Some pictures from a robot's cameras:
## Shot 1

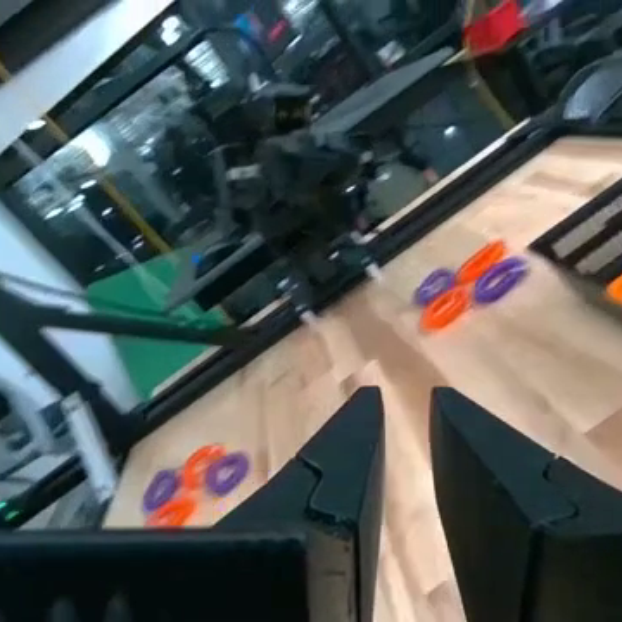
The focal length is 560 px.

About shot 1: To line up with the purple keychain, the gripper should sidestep right.
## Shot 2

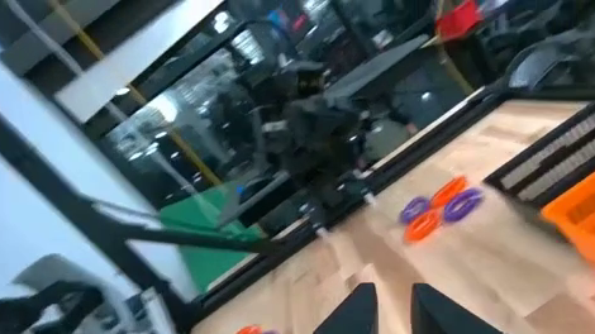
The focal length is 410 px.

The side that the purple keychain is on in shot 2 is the right.
